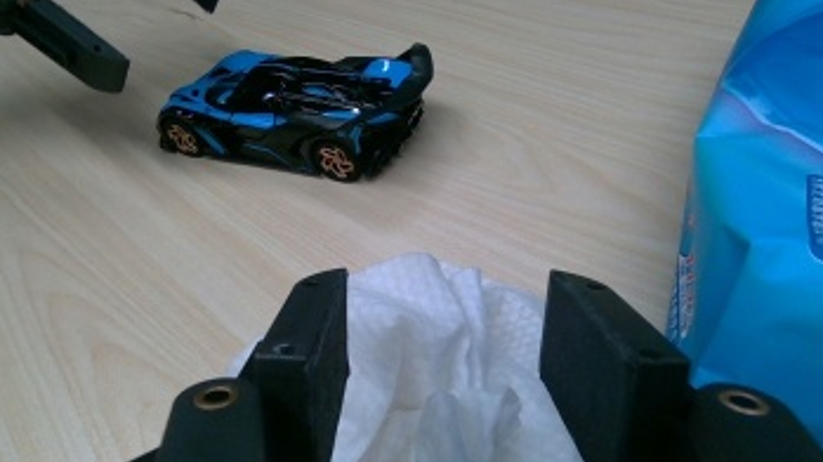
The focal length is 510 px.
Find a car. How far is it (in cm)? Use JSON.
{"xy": [303, 114], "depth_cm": 22.6}
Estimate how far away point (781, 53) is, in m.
0.156
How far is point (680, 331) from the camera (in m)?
0.142
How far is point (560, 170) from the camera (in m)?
0.217
